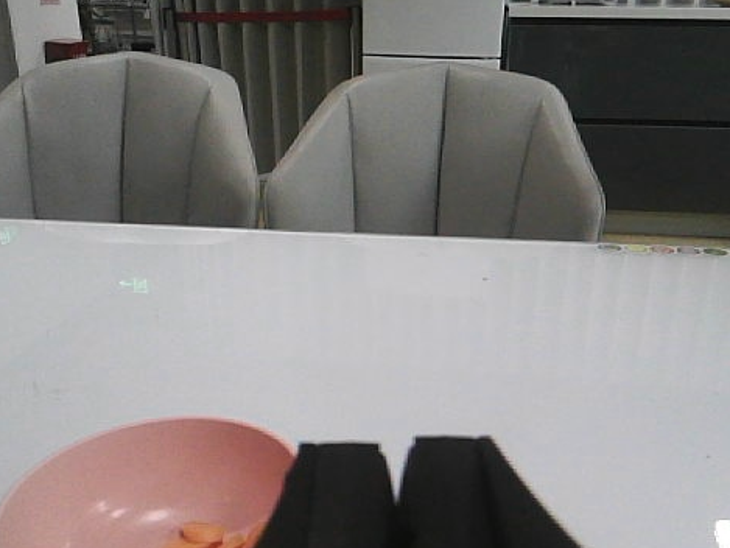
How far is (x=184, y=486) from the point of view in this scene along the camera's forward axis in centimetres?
40.0

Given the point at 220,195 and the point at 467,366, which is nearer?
the point at 467,366

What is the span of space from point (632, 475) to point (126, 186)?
3.249 feet

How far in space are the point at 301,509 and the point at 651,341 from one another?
587 millimetres

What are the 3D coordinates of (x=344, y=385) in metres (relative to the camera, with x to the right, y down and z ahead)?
(-0.015, 0.081, 0.555)

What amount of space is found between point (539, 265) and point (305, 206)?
0.431 metres

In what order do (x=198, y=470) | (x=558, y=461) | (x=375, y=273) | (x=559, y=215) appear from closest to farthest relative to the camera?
1. (x=198, y=470)
2. (x=558, y=461)
3. (x=375, y=273)
4. (x=559, y=215)

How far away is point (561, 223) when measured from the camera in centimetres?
104.8

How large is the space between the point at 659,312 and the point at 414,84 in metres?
0.619

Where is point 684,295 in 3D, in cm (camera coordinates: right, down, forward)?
(30.2, 2.0, 72.4)

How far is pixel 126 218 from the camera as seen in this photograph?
1.249m

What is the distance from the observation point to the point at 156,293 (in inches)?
28.56

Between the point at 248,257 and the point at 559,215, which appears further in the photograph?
the point at 559,215

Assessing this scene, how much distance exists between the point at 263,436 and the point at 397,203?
32.05 inches

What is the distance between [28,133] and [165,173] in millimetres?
216

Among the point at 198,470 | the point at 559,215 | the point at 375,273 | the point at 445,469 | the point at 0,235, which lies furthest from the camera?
the point at 559,215

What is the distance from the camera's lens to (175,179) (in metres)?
1.200

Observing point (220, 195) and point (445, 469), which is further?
point (220, 195)

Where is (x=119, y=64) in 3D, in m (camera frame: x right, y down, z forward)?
(-0.390, -0.332, 1.238)

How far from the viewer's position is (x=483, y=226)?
1.147 meters

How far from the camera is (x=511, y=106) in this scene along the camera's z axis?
1.128 metres

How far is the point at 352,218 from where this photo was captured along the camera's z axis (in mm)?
1167

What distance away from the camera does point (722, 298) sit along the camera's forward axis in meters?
0.716
